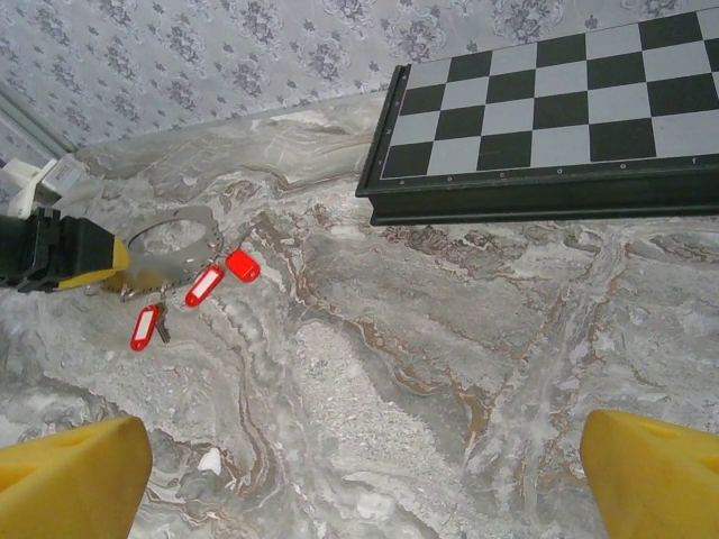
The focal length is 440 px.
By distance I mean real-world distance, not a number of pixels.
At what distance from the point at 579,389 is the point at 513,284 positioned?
8.5 cm

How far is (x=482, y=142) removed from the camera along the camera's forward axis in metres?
0.35

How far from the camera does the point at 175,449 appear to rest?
0.34 metres

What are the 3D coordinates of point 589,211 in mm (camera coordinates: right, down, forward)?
(170, -43, 324)

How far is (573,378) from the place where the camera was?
0.889ft

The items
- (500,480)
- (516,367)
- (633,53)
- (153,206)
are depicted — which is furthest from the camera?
(153,206)

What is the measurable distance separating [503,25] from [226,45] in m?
0.33

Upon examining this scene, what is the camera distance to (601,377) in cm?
26.6

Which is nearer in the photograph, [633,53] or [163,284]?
[633,53]

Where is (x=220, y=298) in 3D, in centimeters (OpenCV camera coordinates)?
(-13.4, 2.7, 42.0)

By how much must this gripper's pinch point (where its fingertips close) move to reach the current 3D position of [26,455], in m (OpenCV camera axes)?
(-0.059, -0.003, -0.018)

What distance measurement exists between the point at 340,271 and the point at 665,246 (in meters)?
0.24

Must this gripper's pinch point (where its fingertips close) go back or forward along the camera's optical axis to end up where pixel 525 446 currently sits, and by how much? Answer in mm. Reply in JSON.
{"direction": "forward", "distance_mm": 167}

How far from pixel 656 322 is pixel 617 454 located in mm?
233

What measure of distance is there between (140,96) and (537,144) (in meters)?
0.58

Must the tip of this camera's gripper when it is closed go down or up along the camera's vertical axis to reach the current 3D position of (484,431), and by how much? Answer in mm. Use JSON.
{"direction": "down", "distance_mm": 66}

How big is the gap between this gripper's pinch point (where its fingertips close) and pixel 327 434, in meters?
0.23

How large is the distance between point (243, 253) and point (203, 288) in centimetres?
5.1

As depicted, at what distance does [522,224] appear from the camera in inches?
13.66

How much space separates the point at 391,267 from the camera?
0.37m

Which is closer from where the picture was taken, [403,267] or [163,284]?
[403,267]

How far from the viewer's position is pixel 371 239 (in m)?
0.39

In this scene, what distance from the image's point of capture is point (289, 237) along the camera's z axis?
0.43 metres

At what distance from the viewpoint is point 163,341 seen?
414 mm

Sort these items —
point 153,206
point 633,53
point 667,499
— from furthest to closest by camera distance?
point 153,206 → point 633,53 → point 667,499

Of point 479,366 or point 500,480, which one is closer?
point 500,480

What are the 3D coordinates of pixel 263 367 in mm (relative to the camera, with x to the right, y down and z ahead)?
(-80, 80, 358)
